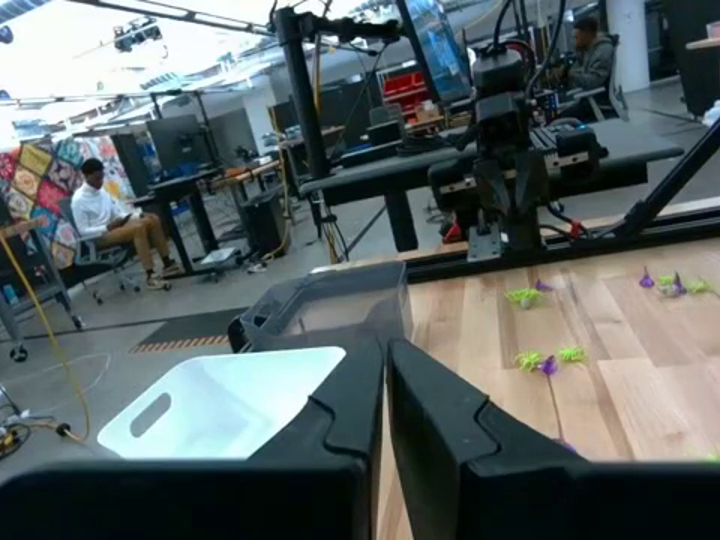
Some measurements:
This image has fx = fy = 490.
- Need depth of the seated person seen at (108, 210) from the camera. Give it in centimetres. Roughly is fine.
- 446 cm
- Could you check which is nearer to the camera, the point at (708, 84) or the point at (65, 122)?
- The point at (708, 84)
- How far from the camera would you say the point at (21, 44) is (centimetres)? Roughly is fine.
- 476 cm
